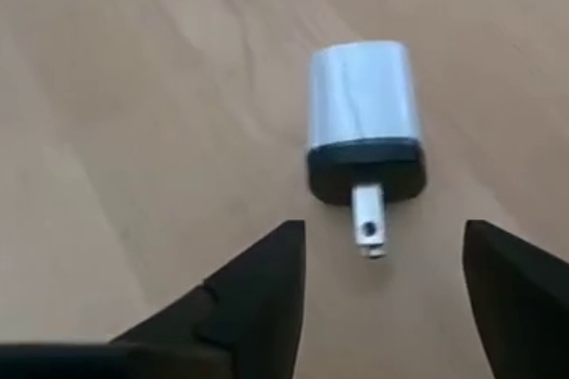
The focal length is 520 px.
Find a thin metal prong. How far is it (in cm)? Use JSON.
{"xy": [368, 199], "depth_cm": 12.4}
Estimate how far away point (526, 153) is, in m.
0.147
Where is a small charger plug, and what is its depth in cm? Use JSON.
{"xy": [365, 156], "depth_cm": 11.8}
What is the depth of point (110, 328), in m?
0.135
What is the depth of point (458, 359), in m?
0.127
